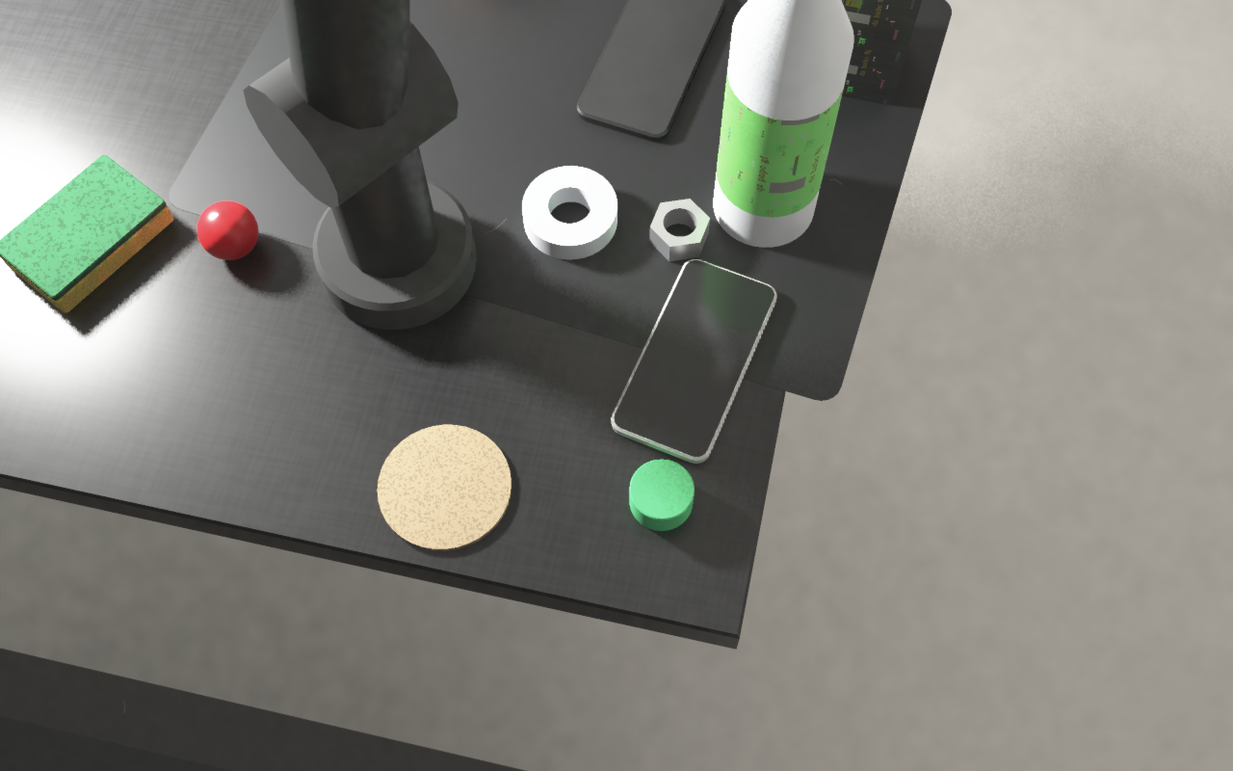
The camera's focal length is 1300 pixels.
> How far does the phone @ x=695, y=360 sit from the sponge @ x=84, y=232? Reply in plain English.
I'd say 450 millimetres.
> camera to the phone @ x=695, y=360 distance pls
Reply in plain English.
Roughly 909 millimetres.
> What's the camera's distance to the ball @ x=227, y=230? Reply in plain English.
I'd say 922 millimetres.
> What is the distance between pixel x=939, y=680 and the ball @ x=227, y=230, measured point to point? Reply in plain English.
I get 1036 millimetres.
> I need to know which of pixel x=440, y=569 and pixel x=1041, y=205 is farther from the camera. Reply in plain English.
Pixel x=1041, y=205 lies farther out.
> What depth does the camera see the sponge @ x=84, y=232 at? Reply in plain English.
Somewhere near 938 millimetres.
> Distance, pixel x=609, y=80 to pixel x=440, y=569? Reply in plain English.
About 411 millimetres.
> Is it the case that pixel x=939, y=680 is closer to the camera than pixel x=609, y=80? Return a boolean.
false
